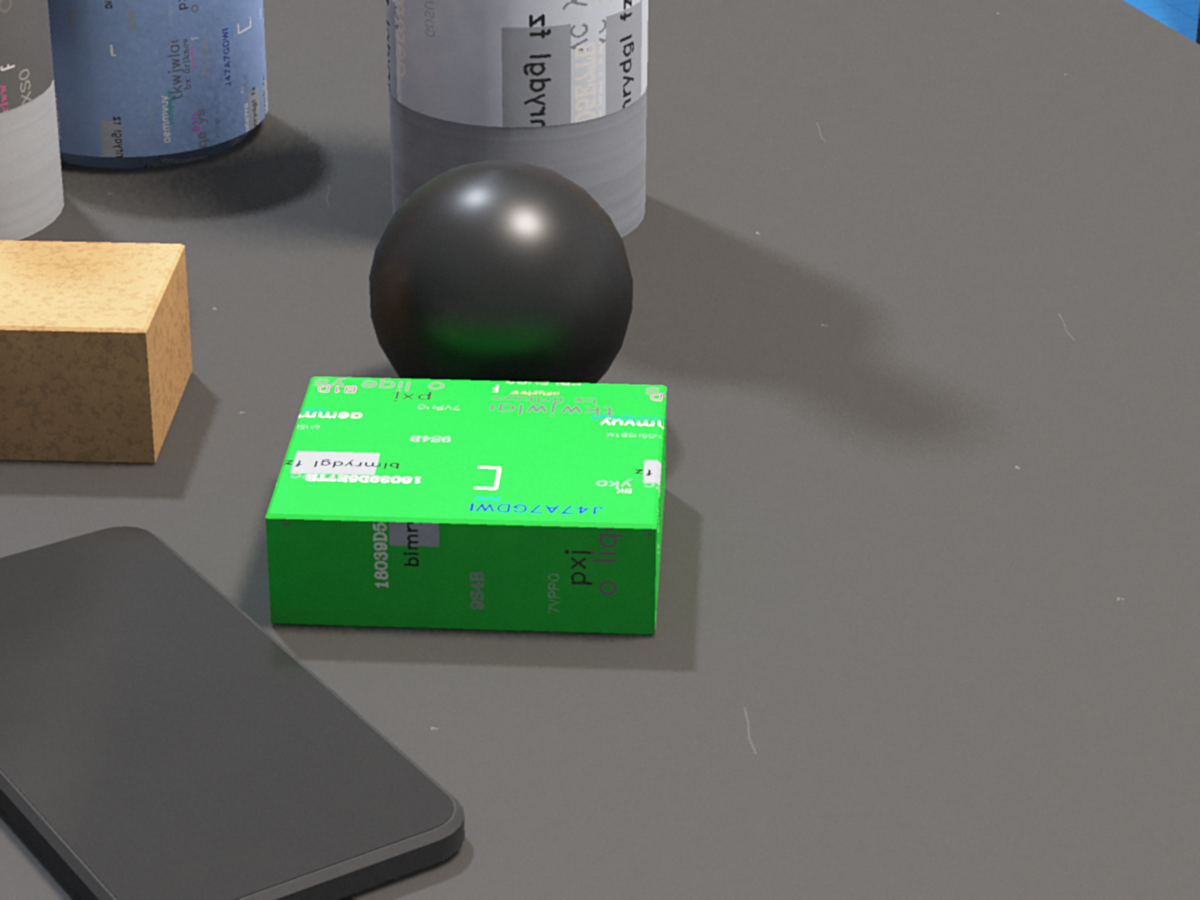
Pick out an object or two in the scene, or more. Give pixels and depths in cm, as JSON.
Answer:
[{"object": "ball", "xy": [501, 279], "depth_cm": 71.0}]

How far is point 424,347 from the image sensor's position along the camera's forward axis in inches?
28.33

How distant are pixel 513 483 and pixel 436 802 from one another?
102 millimetres

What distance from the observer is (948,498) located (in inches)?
28.17

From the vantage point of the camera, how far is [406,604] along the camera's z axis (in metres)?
0.65

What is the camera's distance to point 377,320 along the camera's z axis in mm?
732

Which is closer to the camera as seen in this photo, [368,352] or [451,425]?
[451,425]

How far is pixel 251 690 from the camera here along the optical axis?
0.62 meters

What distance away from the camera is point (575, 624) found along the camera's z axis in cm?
65.4

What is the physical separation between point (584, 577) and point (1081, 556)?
0.404 ft

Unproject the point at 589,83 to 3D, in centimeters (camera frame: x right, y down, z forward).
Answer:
(-0.3, -10.4, 83.4)

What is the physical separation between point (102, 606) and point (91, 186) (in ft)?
0.92

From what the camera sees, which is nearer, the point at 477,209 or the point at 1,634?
the point at 1,634

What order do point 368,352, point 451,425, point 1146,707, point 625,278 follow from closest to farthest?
point 1146,707, point 451,425, point 625,278, point 368,352

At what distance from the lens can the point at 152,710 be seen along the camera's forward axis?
610 mm

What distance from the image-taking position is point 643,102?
0.86 m

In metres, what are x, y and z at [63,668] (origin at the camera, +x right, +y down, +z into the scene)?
(-0.114, 0.046, 0.625)

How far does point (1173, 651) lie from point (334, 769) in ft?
0.62
